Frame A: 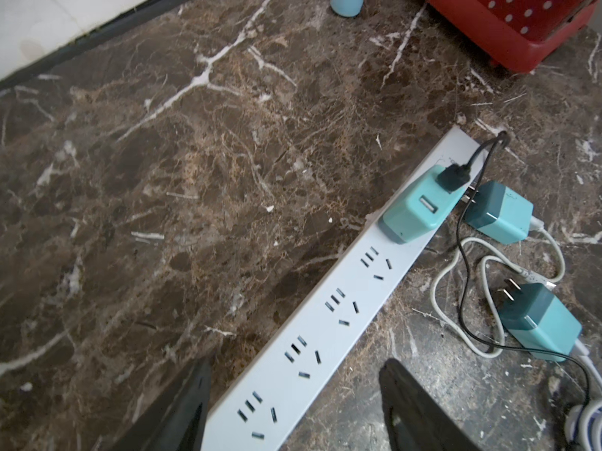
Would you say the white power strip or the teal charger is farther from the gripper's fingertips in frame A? The teal charger.
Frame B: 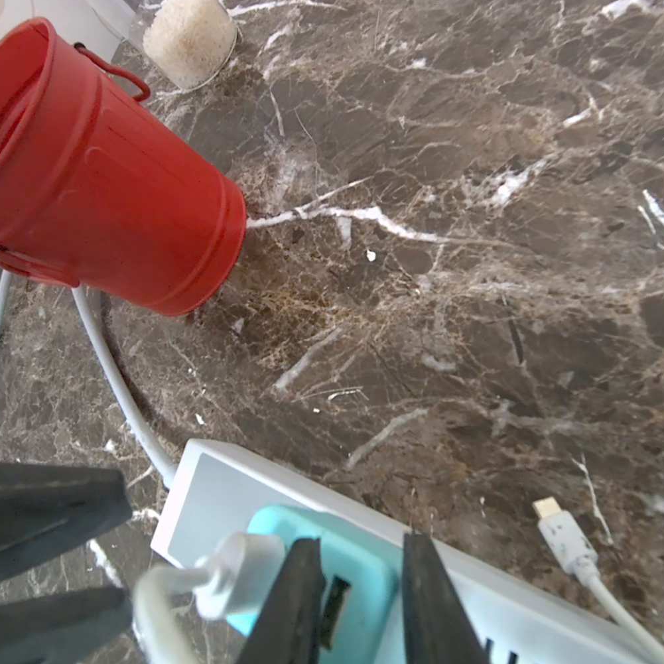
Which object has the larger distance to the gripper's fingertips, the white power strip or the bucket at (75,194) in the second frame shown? The bucket.
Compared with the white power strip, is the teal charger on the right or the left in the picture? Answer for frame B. Left.
